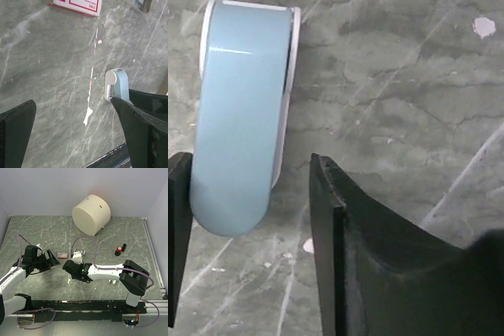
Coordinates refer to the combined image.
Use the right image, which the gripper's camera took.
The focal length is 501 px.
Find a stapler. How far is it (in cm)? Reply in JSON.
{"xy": [241, 98], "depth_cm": 13.4}
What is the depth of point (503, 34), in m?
0.164
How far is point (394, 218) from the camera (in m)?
0.095
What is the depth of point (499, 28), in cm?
16.3
